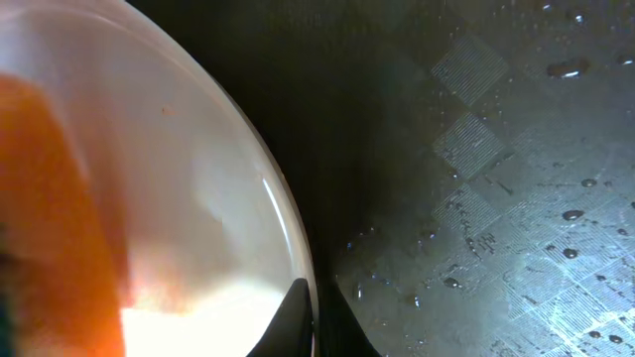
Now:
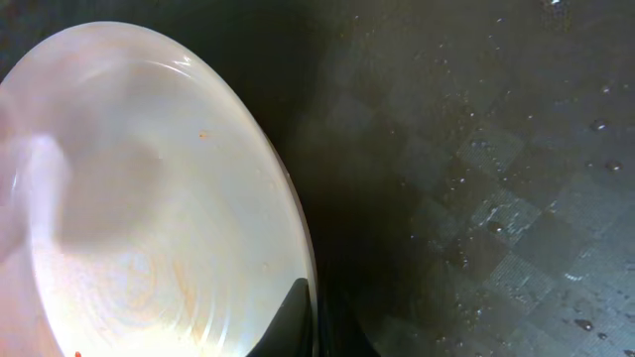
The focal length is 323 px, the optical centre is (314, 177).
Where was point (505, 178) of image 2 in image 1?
[473, 245]
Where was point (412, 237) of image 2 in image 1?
[373, 277]
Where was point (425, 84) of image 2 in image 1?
[415, 132]
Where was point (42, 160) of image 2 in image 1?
out of view
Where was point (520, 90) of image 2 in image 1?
[512, 164]
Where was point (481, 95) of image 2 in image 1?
[472, 159]
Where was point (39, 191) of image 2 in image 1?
out of view
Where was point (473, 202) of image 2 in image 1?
[437, 259]
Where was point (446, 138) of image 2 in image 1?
[426, 194]
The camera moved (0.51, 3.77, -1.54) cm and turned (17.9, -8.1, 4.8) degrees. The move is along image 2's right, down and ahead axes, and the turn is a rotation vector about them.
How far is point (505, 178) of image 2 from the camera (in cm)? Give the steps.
Match in image 1: (473, 245)
Lens distortion: small
With the camera's turn undone = (473, 245) rotated by (-17.9, 8.1, -4.8) degrees = (572, 355)
Shift in y = 355 - 178 = 177 px
Pixels from centre = 355 - 177 = 178 px
Depth = (focal length * move down - pixels from centre * move ahead) / shift = (323 * 3.77 - 178 * (-1.54)) / 177 = (1217.71 - (-274.12)) / 177 = 1491.83 / 177 = 8.4 cm
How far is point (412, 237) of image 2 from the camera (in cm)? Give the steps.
Match in image 1: (373, 277)
Lens distortion: small
With the camera's turn undone = (373, 277) rotated by (-17.9, 8.1, -4.8) degrees = (452, 403)
Shift in y = 403 - 237 = 166 px
Pixels from centre = 403 - 177 = 226 px
Depth = (focal length * move down - pixels from centre * move ahead) / shift = (323 * 3.77 - 226 * (-1.54)) / 166 = (1217.71 - (-348.04)) / 166 = 1565.75 / 166 = 9.4 cm
